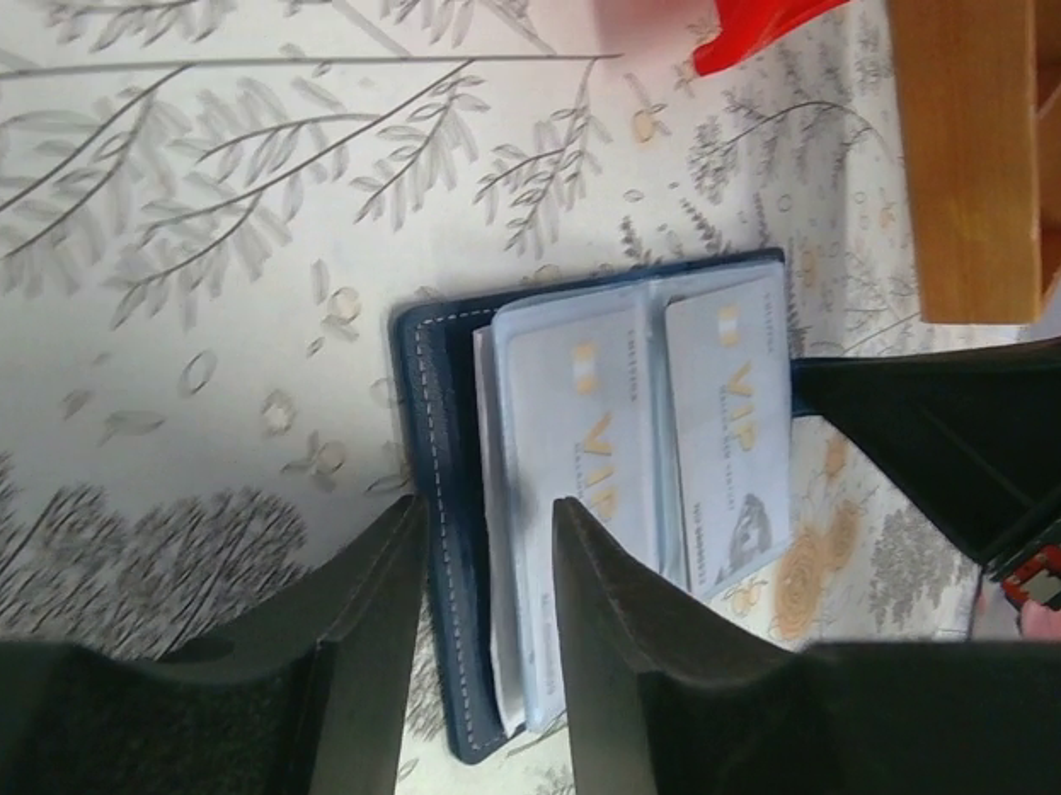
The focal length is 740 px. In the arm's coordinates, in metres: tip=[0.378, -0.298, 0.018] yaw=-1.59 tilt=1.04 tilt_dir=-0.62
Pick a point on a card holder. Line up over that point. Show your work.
Card holder: at (433, 331)
Spot straight below the gripper: (458, 501)
Gap right in the picture ≈ -0.007 m
Gap up in the picture ≈ 0.036 m
Picture right, in the arm's axes = (cos(yaw), sin(yaw)) = (cos(-1.59), sin(-1.59)) = (-0.019, -1.000)
Picture up, in the arm's axes = (-sin(yaw), cos(yaw)) = (1.000, -0.019)
Move = gap right × picture right + gap up × picture up = -0.007 × (-0.019, -1.000) + 0.036 × (1.000, -0.019) = (0.036, 0.006) m
New position = tip + move = (0.378, -0.298) + (0.036, 0.006) = (0.414, -0.292) m
Length of the move = √(0.036² + 0.006²) = 0.036 m
Already lined up (within 0.02 m)? 0.036 ≥ 0.02, so no
